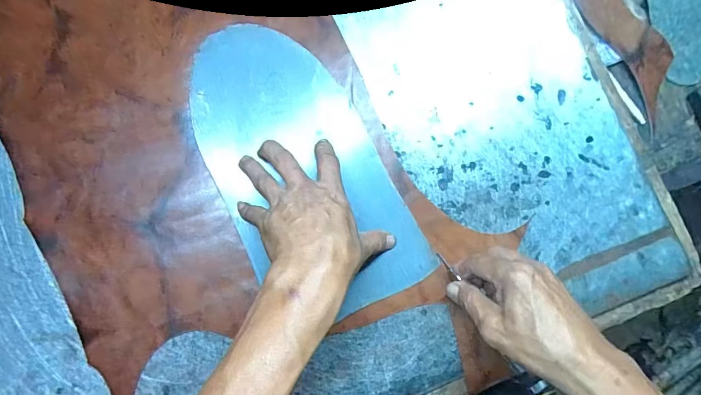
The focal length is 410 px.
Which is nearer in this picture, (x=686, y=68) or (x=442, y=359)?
(x=442, y=359)

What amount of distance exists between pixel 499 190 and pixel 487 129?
0.065m

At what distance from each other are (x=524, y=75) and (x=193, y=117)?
34.0cm

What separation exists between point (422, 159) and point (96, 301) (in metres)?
0.332

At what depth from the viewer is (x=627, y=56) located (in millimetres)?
465

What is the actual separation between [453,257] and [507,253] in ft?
0.204

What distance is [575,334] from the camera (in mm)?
289

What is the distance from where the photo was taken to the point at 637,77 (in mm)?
466

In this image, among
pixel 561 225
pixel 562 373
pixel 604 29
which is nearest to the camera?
pixel 562 373

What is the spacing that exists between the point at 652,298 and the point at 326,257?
353mm

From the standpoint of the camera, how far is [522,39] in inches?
17.34

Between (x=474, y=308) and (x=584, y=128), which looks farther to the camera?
(x=584, y=128)

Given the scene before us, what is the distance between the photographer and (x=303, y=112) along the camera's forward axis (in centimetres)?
41.0

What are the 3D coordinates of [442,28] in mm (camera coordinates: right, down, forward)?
(99, -182, 443)

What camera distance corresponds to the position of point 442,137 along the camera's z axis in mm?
422

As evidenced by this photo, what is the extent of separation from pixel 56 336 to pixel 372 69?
15.25 inches

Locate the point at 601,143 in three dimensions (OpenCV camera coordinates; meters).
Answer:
(0.261, -0.056, 0.430)

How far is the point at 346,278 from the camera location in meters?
0.287

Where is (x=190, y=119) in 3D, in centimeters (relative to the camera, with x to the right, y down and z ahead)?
(-15.4, -7.5, 39.6)

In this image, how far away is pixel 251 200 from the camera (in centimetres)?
39.7

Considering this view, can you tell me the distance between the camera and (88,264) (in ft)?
1.229

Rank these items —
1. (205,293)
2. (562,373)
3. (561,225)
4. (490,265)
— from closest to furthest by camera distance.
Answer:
(562,373) → (490,265) → (205,293) → (561,225)

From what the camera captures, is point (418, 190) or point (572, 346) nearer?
point (572, 346)
